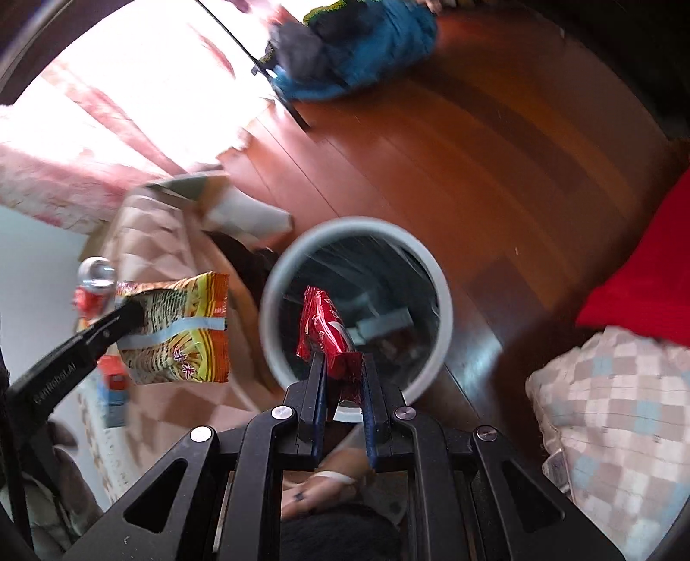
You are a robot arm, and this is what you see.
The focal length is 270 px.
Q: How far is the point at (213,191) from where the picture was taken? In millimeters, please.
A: Around 504 mm.
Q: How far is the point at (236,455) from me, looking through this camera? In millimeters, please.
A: Around 63 mm.
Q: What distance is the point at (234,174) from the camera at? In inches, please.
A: Around 35.2 in.
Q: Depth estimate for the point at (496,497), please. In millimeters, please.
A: Around 40 mm.
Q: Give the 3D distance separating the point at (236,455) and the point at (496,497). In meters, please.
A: Around 0.070 m.
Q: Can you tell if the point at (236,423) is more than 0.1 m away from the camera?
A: Yes.
